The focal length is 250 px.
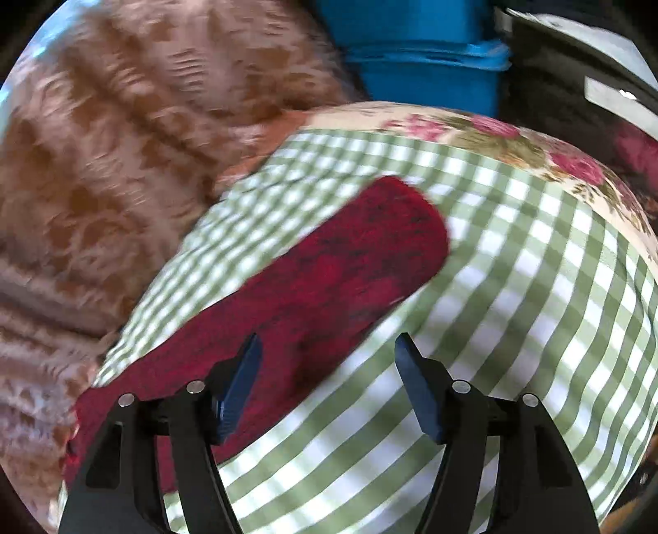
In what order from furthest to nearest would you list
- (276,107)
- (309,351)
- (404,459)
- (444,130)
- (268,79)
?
(276,107) → (268,79) → (444,130) → (309,351) → (404,459)

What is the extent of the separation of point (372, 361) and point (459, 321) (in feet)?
0.18

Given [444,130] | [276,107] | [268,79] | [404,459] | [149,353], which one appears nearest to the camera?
[404,459]

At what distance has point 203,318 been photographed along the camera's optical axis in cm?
22.2

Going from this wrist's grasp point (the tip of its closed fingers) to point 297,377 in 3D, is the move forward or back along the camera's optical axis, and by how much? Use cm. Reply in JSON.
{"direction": "forward", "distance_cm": 2.7}

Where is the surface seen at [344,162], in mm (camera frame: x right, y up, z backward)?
(16, 119, -253)

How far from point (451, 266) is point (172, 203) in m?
0.36

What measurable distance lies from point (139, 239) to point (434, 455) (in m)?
0.42

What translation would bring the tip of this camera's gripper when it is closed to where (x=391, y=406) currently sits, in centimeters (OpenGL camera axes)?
(3.3, -3.7, 0.5)

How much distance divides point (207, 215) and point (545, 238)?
0.39 m

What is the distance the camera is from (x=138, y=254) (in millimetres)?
308

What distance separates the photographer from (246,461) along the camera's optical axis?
136 mm

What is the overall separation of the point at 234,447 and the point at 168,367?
11.9cm

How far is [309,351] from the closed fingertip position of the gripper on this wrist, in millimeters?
39

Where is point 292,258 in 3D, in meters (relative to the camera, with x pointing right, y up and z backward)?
(-0.031, 0.013, -0.215)

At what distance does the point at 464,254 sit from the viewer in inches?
5.78

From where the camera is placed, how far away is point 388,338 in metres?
0.15

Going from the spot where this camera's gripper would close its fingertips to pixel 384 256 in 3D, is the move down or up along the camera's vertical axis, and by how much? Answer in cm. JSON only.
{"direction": "up", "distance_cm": 4.9}

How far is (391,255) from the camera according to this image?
173mm

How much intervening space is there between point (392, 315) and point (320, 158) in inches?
8.16

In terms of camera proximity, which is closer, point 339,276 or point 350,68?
point 339,276

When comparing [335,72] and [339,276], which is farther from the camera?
[335,72]

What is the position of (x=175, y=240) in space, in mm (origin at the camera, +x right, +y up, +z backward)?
(-244, 54, -347)

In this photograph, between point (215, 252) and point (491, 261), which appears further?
point (215, 252)

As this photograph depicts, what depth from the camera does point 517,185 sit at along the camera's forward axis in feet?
0.46

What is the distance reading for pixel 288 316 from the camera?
184mm

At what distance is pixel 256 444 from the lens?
0.462 ft
